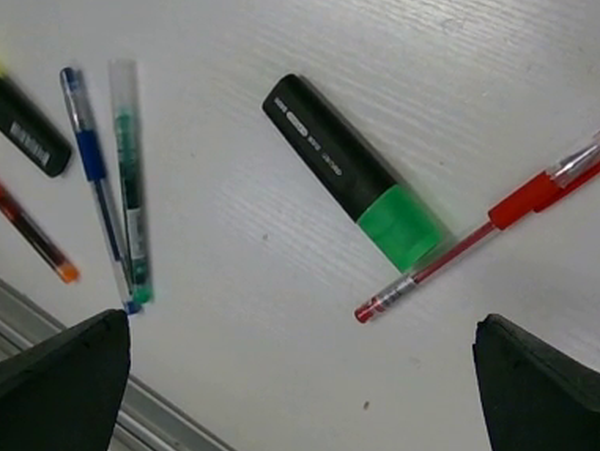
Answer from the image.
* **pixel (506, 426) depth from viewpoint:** 0.12 m
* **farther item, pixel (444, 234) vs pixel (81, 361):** Pixel (444, 234)
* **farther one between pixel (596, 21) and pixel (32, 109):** Pixel (32, 109)
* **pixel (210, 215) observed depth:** 0.34 m
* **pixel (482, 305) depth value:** 0.28 m
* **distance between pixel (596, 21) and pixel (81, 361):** 0.22 m
